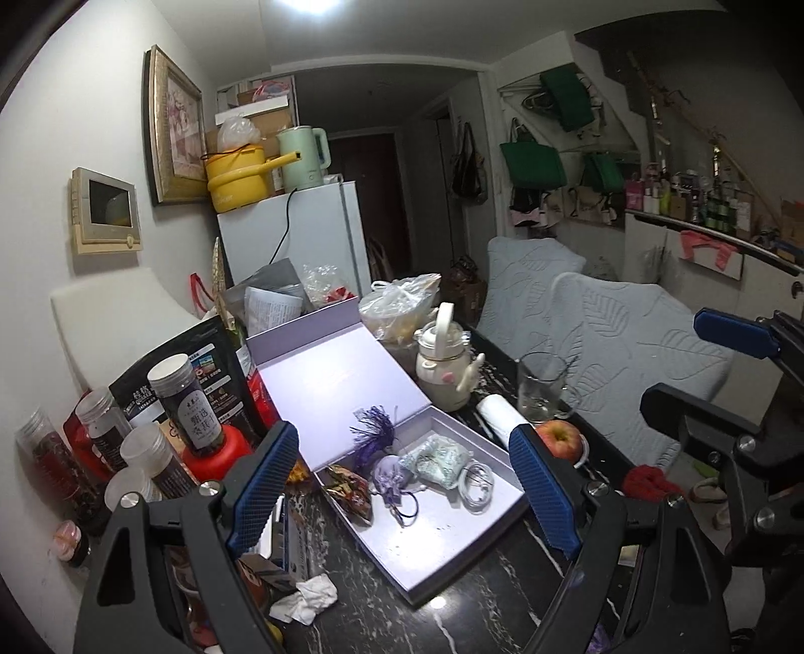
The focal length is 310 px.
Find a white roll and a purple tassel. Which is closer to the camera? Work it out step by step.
White roll: pixel (495, 409), depth ≈ 50.4 cm
Purple tassel: pixel (372, 439), depth ≈ 43.9 cm
Compare the depths: 43.9 < 50.4
Closer: purple tassel
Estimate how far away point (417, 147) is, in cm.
307.8
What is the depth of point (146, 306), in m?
0.460
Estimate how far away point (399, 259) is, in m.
4.000
